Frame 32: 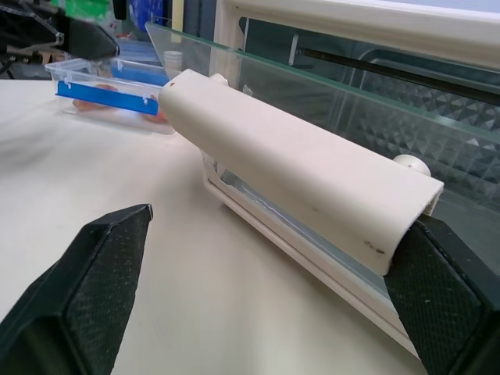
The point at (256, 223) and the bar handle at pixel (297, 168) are 157 mm apart.
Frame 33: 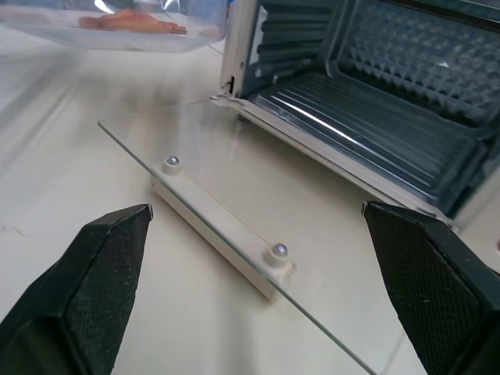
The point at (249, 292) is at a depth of 192 mm.
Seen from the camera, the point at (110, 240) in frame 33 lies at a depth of 72 mm.
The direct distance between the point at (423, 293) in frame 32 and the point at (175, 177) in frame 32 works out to 315 mm.
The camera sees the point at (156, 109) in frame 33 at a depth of 365 mm.
